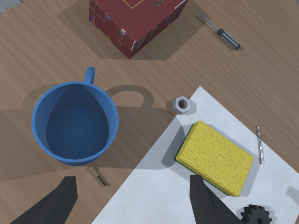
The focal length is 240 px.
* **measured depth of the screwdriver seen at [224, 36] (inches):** 17.6
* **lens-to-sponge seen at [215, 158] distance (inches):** 14.2
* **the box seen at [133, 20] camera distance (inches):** 13.9
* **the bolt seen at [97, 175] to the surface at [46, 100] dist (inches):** 5.1
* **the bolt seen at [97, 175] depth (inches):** 12.9
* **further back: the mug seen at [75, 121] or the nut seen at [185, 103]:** nut
